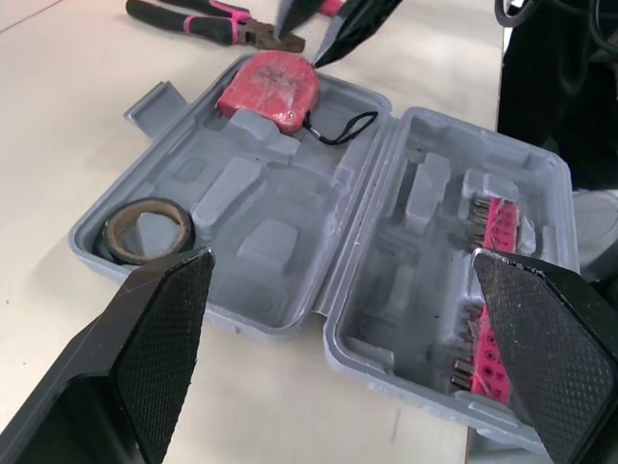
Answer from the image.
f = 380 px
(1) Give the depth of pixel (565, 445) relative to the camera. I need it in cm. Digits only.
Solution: 6.5
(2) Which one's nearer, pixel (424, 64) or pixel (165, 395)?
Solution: pixel (165, 395)
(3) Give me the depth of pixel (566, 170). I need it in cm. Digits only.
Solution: 25.8
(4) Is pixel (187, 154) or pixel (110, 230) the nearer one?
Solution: pixel (110, 230)
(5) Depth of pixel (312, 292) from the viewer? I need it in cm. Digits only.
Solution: 17.8
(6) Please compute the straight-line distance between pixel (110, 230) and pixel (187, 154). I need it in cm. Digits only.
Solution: 7.0
